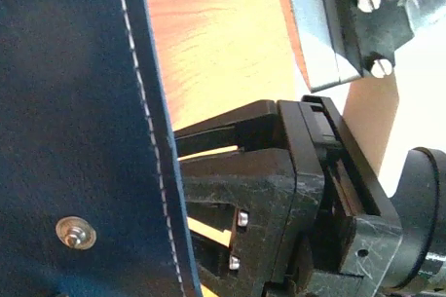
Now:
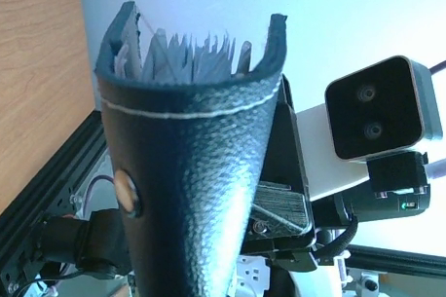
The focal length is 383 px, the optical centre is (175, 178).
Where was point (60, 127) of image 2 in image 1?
hidden
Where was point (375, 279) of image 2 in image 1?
out of view
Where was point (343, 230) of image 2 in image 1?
moved
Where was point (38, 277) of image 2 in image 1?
out of view
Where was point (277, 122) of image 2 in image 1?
moved
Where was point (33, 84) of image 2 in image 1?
hidden
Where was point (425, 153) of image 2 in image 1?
moved
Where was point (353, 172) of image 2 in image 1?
moved
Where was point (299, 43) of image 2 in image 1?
out of view
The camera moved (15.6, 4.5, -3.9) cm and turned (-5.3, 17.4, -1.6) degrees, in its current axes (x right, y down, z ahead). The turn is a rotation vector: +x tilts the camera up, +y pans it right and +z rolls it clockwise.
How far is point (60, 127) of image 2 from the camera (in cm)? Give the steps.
Match in image 1: hidden, so can't triangulate
Estimated depth ~ 58.0 cm
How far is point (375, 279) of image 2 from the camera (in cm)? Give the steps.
Match in image 1: out of view, so can't triangulate
Estimated depth ~ 83.6 cm
